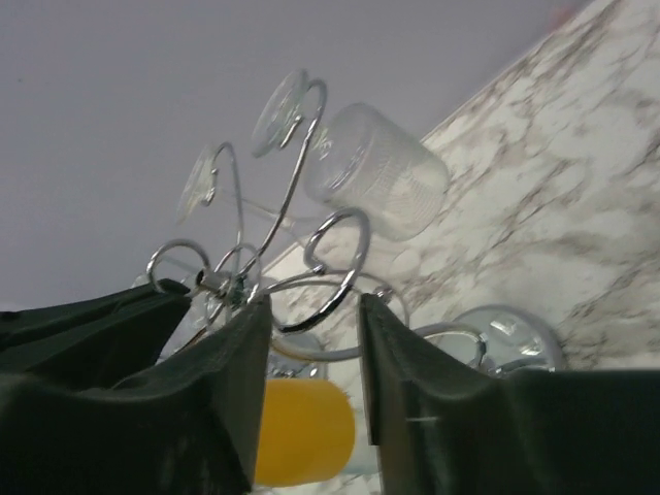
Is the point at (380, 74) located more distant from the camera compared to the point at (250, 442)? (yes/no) yes
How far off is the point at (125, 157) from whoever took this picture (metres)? 0.629m
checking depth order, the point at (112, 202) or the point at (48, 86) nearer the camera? the point at (48, 86)
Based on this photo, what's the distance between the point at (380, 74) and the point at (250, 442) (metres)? 0.559m
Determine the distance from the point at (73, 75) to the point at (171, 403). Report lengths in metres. 0.612m
